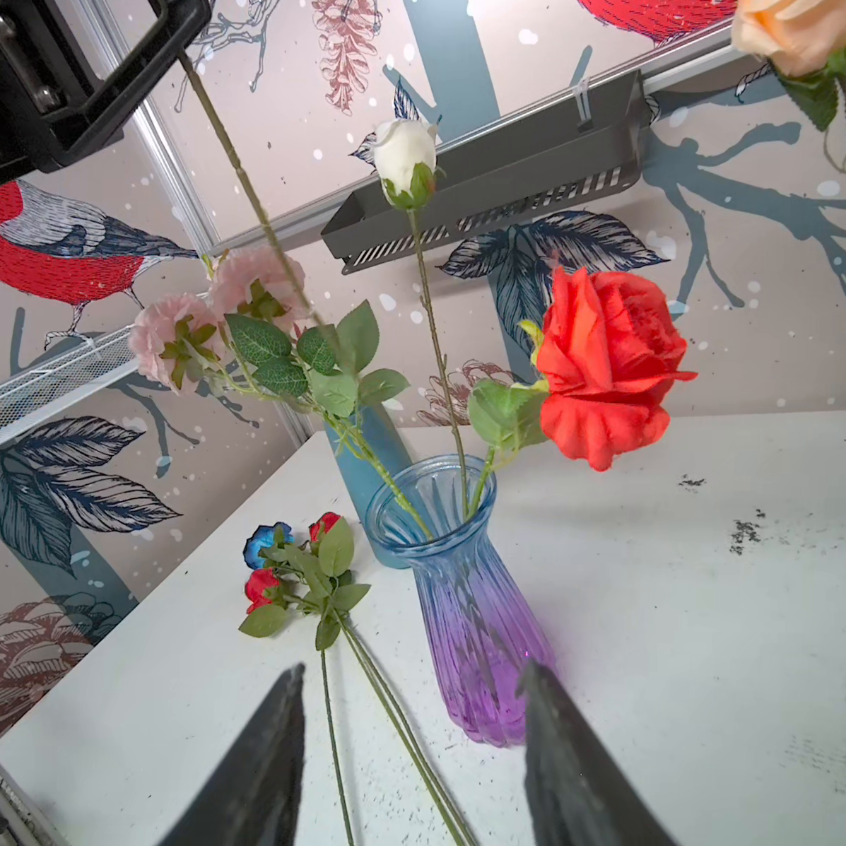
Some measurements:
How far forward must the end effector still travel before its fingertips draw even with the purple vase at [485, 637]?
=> Roughly 19.0 cm ahead of the tips.
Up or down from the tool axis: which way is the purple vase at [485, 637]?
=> In the gripper frame, the vertical direction toward the purple vase at [485, 637] is down.
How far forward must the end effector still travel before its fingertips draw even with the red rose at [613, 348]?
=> Roughly 13.4 cm ahead of the tips.
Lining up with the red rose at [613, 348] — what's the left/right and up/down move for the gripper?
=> Move 8.8 cm right and 1.9 cm up to align with the red rose at [613, 348].
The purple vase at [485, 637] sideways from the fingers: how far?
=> Should be 5.6 cm right.
